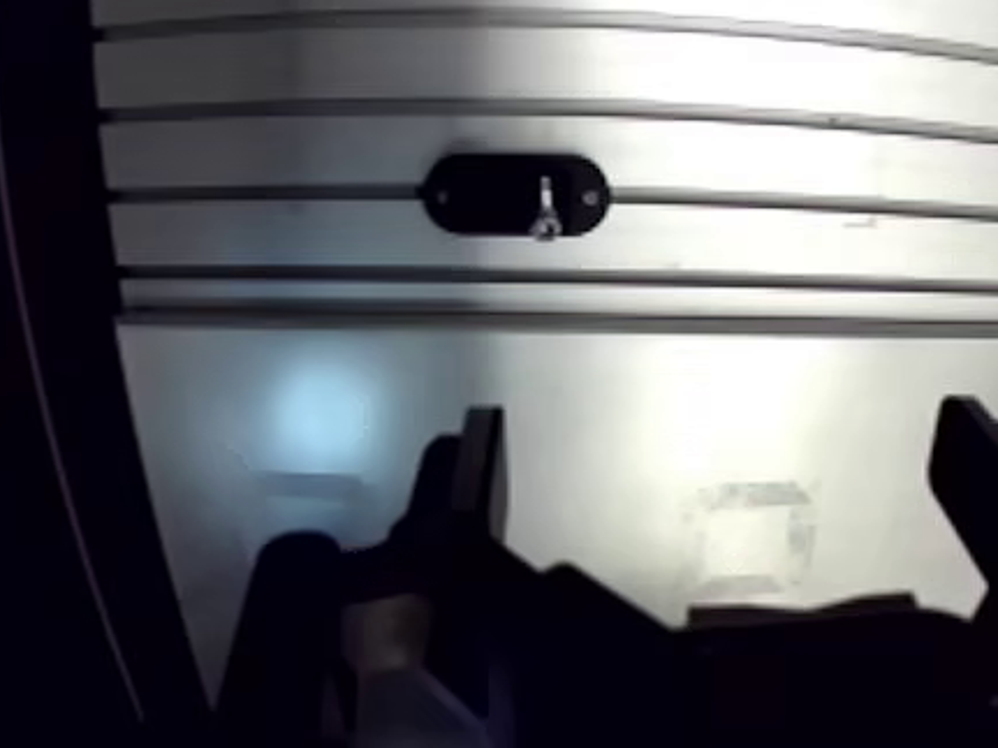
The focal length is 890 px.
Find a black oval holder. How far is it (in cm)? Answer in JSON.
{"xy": [468, 193], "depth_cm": 49.0}
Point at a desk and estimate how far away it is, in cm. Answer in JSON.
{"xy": [749, 107], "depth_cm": 49.1}
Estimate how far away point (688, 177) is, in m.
0.502
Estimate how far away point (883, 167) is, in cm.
50.3
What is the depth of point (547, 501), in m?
0.582
